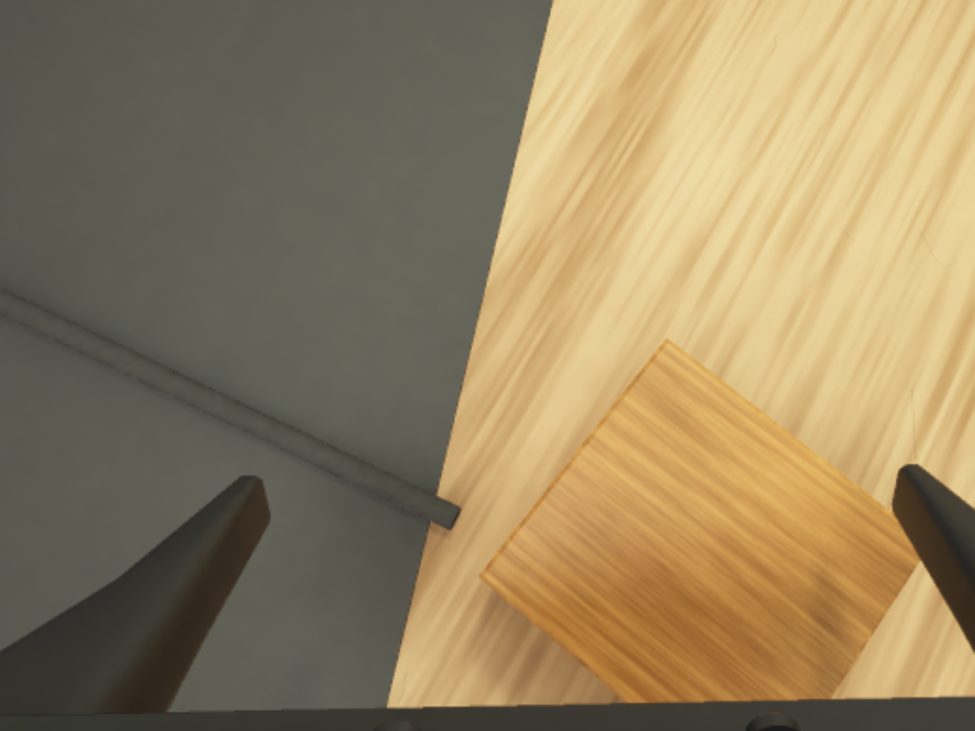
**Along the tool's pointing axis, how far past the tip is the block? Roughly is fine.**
0.02 metres from the fingertips.

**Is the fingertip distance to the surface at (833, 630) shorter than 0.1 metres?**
Yes.

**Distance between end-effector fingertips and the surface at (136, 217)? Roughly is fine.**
The gap is 0.17 metres.

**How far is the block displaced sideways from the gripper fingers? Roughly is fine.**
Something like 0.02 metres to the right.

